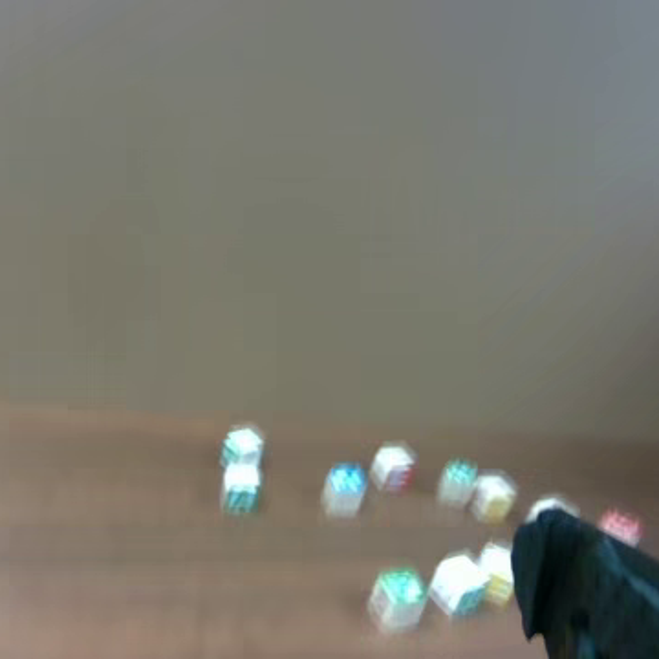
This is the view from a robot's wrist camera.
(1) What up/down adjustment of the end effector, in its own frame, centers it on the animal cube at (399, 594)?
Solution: It's 31.2 centimetres down.
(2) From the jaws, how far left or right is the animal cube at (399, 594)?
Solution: Approximately 11.9 centimetres to the right.
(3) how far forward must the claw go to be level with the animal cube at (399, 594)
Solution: That'd be 25.2 centimetres.
